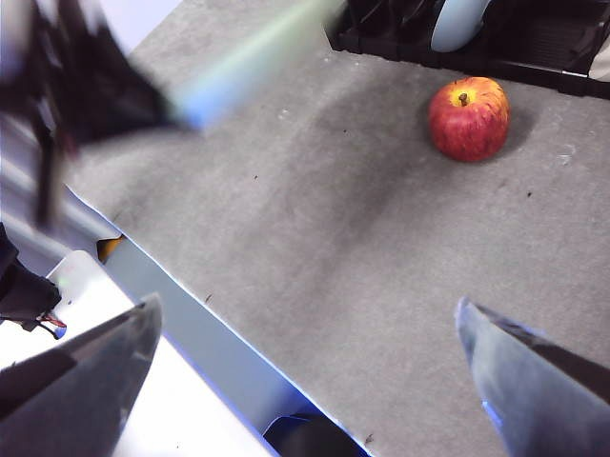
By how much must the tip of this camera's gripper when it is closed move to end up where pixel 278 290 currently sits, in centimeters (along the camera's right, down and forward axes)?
(-3.4, 3.8, 29.4)

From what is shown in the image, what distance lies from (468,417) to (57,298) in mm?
484

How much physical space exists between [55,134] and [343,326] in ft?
0.875

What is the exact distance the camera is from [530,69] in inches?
16.77

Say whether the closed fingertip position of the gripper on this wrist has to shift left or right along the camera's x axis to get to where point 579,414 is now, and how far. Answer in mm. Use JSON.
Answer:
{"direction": "right", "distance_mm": 52}

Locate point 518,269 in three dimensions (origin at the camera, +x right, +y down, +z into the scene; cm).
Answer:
(16.8, 3.5, 35.2)

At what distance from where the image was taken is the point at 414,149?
1.487 ft

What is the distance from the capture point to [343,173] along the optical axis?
18.60 inches

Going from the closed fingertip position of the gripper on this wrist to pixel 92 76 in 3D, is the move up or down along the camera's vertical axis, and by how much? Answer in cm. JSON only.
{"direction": "up", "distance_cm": 12.1}

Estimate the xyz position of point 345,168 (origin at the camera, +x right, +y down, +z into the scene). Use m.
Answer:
(0.036, -0.066, 0.475)

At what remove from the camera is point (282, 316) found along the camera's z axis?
412 millimetres

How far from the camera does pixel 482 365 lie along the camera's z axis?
118mm

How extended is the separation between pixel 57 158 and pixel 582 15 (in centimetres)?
51.2

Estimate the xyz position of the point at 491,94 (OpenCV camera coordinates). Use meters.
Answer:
(0.153, -0.114, 0.371)

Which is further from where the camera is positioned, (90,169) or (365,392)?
(90,169)

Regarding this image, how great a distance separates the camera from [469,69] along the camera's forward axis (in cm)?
47.3

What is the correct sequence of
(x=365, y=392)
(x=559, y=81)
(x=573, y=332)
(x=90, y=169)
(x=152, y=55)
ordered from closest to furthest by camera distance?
(x=573, y=332)
(x=365, y=392)
(x=559, y=81)
(x=90, y=169)
(x=152, y=55)

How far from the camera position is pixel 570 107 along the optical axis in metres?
0.410

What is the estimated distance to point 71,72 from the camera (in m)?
0.267

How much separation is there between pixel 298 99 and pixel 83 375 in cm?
51.6

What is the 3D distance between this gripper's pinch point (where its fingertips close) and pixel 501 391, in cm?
5.6

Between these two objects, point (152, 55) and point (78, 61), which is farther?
point (152, 55)

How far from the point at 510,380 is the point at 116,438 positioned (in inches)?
3.85

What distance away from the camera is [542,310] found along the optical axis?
1.083ft

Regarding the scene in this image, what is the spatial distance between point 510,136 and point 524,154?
1.04 inches

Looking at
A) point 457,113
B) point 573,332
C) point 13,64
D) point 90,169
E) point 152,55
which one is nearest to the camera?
point 13,64

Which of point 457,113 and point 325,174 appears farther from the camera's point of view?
point 325,174
